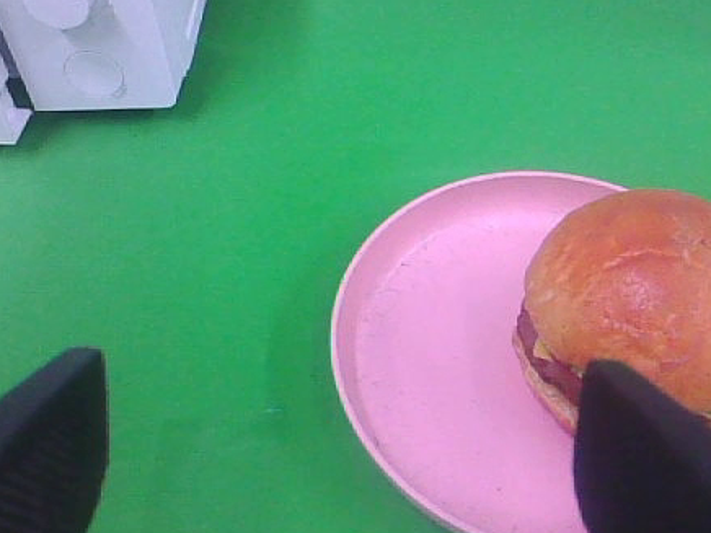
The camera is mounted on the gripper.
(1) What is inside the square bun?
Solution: The bun is round, not square, and it has a reddish-brown filling.
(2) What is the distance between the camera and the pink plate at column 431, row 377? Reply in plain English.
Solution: Roughly 0.391 m from the viewpoint.
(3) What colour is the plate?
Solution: Light pink
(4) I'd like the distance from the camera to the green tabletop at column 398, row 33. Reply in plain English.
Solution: It's about 0.569 m away.
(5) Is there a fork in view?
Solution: No, there is no fork in view.
